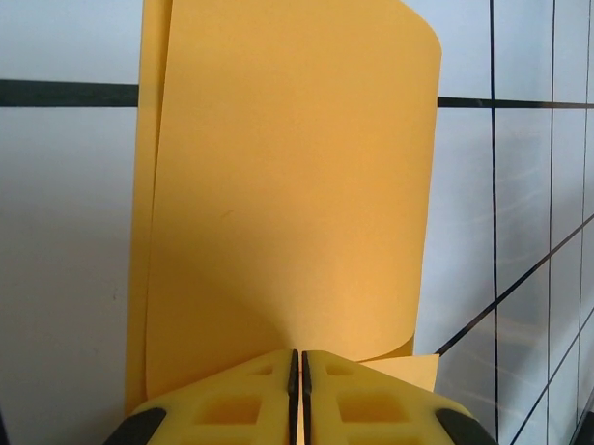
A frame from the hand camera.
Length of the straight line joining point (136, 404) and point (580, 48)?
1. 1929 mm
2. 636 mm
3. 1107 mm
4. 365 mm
4
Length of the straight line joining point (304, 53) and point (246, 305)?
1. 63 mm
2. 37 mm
1
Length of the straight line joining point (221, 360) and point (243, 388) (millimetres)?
15 mm
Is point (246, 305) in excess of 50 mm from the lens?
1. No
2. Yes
2
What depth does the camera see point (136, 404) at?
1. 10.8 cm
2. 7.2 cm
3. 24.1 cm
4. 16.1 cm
2
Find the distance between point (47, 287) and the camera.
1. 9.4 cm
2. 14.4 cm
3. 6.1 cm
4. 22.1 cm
3
